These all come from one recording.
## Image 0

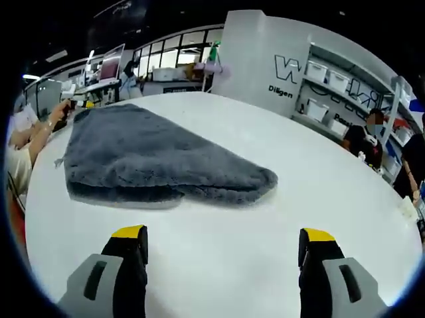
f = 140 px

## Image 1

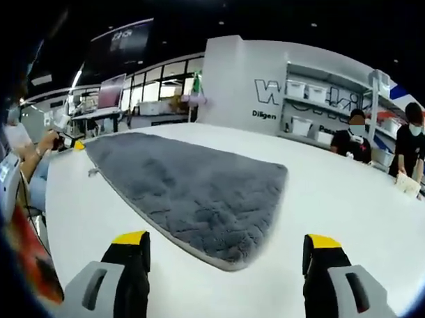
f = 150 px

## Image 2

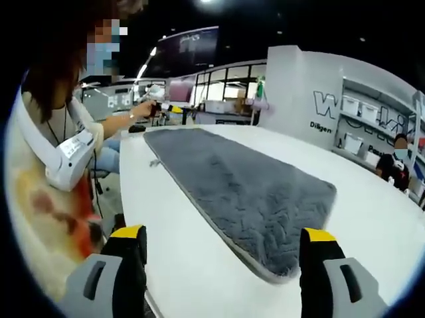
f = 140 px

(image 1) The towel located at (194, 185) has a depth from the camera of 23.6 centimeters.
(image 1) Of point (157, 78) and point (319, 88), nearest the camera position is point (319, 88).
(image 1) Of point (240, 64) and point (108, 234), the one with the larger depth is point (240, 64).
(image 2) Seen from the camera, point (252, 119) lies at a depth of 270.8 centimeters.
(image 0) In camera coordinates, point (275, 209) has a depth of 18.7 centimeters.
